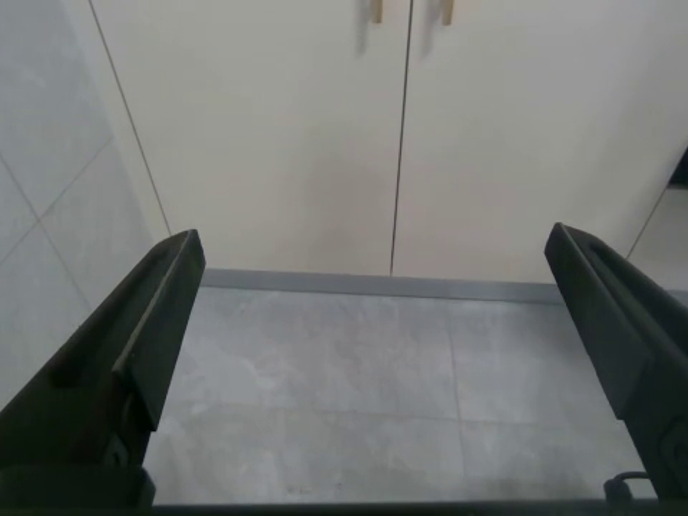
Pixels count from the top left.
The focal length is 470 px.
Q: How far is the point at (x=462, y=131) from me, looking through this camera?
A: Depth: 27.4 inches.
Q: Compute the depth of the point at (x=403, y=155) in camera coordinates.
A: It's roughly 28.9 inches from the lens.
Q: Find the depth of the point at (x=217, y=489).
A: 29.9 inches.
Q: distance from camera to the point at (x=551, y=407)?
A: Around 33.3 inches.
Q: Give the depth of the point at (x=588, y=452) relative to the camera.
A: I'd estimate 31.2 inches.
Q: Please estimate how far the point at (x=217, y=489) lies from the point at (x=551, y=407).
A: Around 23.7 inches, point to point.
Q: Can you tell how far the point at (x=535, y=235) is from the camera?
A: Looks like 32.6 inches.
